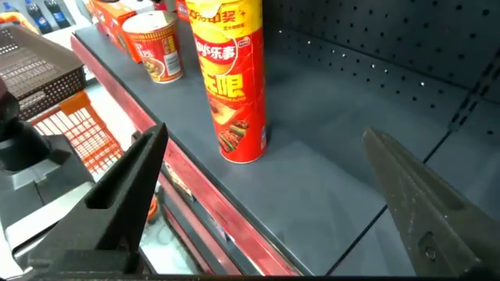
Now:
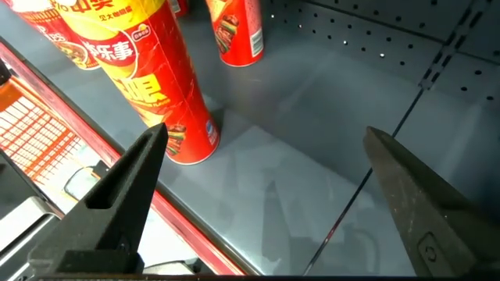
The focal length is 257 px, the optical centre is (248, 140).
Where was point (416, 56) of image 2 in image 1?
[445, 100]
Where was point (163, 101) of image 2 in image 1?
[241, 97]
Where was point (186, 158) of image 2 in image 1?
[237, 157]
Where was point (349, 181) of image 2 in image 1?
[380, 195]
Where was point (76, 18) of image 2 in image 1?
[207, 27]
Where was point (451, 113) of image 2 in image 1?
[477, 152]
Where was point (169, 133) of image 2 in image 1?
[235, 128]
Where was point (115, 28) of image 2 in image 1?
[229, 36]
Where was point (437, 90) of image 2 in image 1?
[464, 132]
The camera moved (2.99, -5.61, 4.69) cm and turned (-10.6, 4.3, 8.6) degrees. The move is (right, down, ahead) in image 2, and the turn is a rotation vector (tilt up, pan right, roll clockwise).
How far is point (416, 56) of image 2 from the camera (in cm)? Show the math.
In image 1: (445, 100)
Lens distortion: small
With the camera's turn undone = (445, 100) rotated by (10.6, -4.3, -8.6) degrees = (414, 25)
Parallax in y = 25 − 56 = -31 px
Pixels from centre = 25 − 140 = -115 px
Depth = (focal length × move down − pixels from centre × move ahead) ÷ parallax = (257 × (-5.61) − (-115) × 4.69) ÷ (-31) = (-1441.77 − (-539.35)) ÷ (-31) = -902.42 ÷ (-31) = 29.1 cm
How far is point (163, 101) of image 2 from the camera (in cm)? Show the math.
In image 1: (241, 97)
Lens distortion: small
With the camera's turn undone = (241, 97) rotated by (10.6, -4.3, -8.6) degrees = (210, 49)
Parallax in y = 49 − 101 = -52 px
Pixels from centre = 49 − 140 = -91 px
Depth = (focal length × move down − pixels from centre × move ahead) ÷ parallax = (257 × (-5.61) − (-91) × 4.69) ÷ (-52) = (-1441.77 − (-426.79)) ÷ (-52) = -1014.98 ÷ (-52) = 19.5 cm
